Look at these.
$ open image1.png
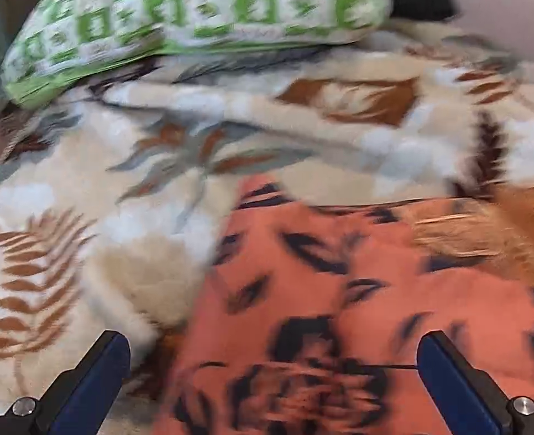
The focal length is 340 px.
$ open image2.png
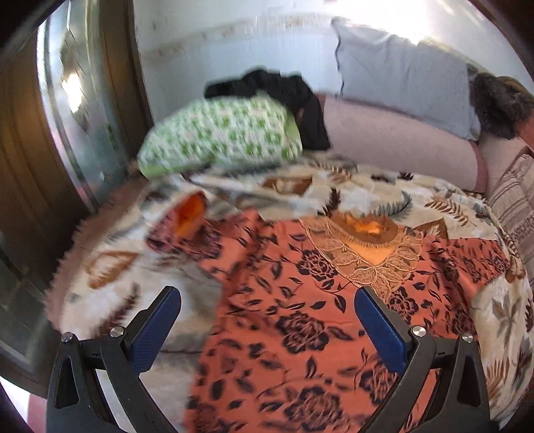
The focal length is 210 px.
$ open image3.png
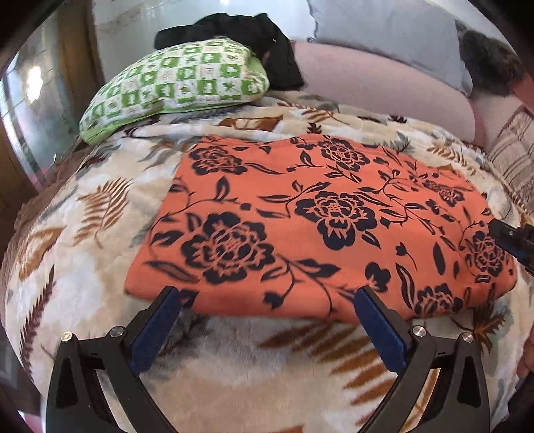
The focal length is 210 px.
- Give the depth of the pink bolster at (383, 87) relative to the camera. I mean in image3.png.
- It's about 0.377 meters away.
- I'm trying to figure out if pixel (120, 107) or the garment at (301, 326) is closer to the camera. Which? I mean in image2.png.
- The closer one is the garment at (301, 326).
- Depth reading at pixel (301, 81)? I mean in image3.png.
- 0.410 meters from the camera.
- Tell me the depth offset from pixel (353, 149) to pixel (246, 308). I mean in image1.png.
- Around -0.105 meters, I think.
